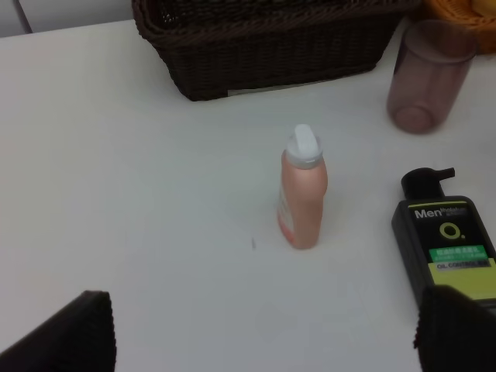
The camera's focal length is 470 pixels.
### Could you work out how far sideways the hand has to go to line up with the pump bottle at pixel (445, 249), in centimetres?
right by 14.9 cm

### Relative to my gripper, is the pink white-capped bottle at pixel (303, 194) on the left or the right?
right

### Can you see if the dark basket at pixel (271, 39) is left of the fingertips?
no

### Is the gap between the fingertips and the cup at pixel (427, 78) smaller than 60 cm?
yes

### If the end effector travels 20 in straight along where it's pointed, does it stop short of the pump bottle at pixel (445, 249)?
no

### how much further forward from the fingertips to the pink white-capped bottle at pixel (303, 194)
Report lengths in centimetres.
22.4 cm

